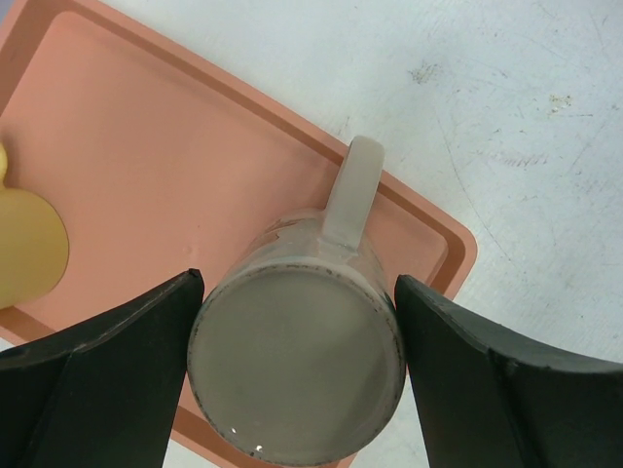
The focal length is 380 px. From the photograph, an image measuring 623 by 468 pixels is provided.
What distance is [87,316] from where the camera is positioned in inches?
10.81

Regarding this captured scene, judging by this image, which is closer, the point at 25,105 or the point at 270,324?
the point at 270,324

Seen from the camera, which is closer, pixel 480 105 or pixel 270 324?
pixel 270 324

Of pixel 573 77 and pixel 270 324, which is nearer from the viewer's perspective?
pixel 270 324

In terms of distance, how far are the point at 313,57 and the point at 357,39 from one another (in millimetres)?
33

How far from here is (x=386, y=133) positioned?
10.62 inches

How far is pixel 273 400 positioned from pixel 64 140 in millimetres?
245

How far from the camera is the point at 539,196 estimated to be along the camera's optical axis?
0.27 m

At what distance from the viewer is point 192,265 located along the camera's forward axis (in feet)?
0.88

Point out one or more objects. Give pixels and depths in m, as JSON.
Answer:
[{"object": "grey mug", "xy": [297, 366], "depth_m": 0.115}, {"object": "pink tray", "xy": [147, 166], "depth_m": 0.263}]

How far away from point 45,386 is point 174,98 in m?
0.23

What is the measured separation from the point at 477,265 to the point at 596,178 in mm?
102

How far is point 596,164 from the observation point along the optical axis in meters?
0.27

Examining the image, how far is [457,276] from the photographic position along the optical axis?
24.1cm

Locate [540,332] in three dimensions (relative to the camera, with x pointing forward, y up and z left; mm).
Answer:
(279, -69, -170)

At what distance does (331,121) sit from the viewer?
0.888ft

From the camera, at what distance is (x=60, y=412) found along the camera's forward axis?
0.07 metres

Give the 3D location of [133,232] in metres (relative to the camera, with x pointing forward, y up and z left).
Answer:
(0.267, 0.004, 0.123)
